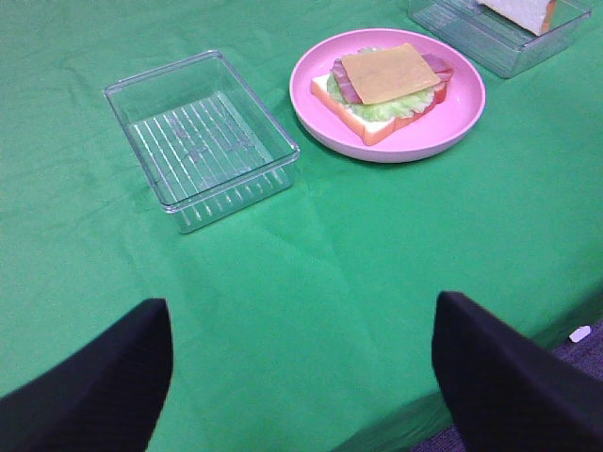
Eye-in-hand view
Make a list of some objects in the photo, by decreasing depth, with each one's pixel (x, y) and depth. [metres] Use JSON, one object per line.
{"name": "clear plastic tray", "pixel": [497, 42], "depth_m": 0.557}
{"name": "pink plate", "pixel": [450, 121], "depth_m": 0.505}
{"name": "clear plastic tray", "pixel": [208, 149], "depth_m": 0.497}
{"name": "white bread slice", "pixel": [371, 133], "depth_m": 0.477}

